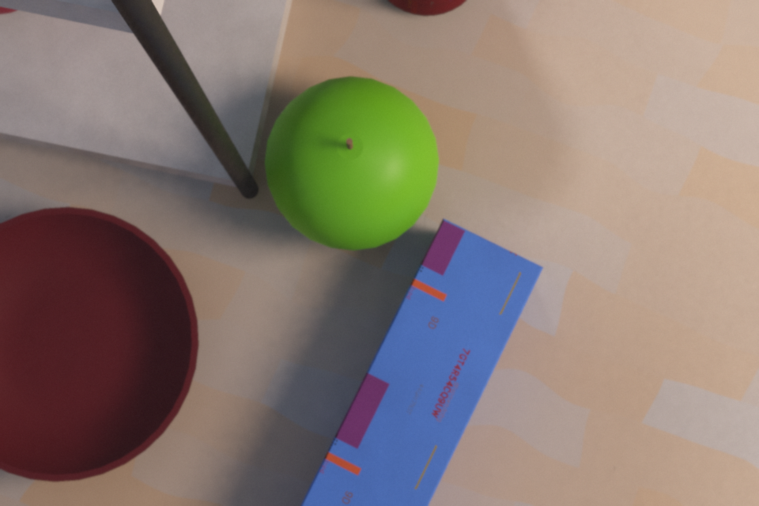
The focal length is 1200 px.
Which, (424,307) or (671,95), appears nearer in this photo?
(424,307)

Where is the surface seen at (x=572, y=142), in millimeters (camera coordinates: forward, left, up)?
(552, -89, 51)

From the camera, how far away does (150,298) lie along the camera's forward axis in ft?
1.758

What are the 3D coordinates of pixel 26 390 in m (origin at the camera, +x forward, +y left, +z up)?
(0.535, 0.157, -0.061)

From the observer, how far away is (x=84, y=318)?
0.539 m

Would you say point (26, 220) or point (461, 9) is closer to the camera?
point (26, 220)

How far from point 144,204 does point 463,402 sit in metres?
0.173

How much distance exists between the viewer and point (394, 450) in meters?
0.497

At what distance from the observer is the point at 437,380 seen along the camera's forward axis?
50.0cm

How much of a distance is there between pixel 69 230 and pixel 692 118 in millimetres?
287

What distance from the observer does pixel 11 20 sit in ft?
1.780

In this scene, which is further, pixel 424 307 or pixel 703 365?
pixel 703 365

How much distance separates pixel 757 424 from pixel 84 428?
0.981 feet

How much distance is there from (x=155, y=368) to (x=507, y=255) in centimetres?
16.4

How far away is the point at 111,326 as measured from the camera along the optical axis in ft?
1.766

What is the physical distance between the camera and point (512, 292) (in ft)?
1.655

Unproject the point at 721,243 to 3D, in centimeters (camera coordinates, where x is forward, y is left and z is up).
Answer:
(54.6, -15.6, 0.4)

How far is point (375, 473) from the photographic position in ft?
1.625

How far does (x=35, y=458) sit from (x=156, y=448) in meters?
0.052

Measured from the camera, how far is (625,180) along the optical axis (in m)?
0.550

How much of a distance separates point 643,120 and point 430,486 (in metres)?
0.196
